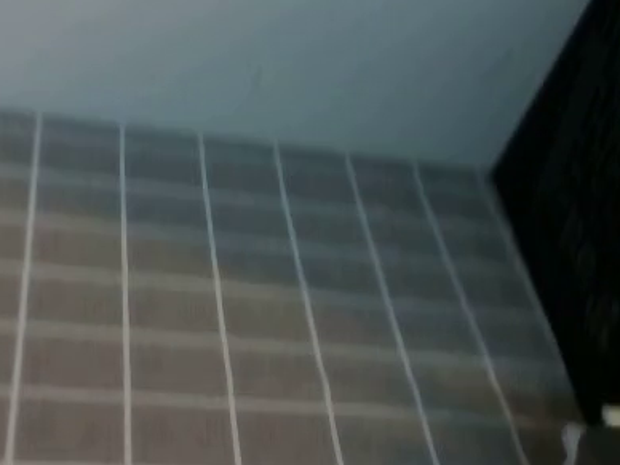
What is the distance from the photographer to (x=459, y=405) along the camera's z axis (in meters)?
0.495

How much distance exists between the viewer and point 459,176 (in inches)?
25.95

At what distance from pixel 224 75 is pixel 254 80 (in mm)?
19

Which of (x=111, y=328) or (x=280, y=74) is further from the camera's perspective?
(x=280, y=74)

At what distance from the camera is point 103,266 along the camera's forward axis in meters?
0.493

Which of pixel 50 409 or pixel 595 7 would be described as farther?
pixel 595 7

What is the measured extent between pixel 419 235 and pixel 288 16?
154 millimetres

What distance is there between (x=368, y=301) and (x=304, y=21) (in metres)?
0.166

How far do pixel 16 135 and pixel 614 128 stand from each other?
33.6cm

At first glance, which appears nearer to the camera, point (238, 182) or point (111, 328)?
point (111, 328)

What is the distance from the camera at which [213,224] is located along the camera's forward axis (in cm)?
54.5

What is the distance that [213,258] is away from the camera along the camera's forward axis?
52.4 cm

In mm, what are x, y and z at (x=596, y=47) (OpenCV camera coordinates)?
(166, -108, 573)

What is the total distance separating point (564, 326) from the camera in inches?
21.78

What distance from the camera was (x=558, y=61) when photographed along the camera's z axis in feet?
2.011

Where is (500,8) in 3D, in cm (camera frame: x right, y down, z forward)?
(11.2, -13.2, 58.0)

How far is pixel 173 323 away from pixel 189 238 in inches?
2.60

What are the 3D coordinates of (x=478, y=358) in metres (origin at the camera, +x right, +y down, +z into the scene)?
(0.091, 0.069, 0.527)

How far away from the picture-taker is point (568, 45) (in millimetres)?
602

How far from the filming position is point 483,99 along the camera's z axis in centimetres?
62.9

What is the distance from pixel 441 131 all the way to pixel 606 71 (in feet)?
0.389
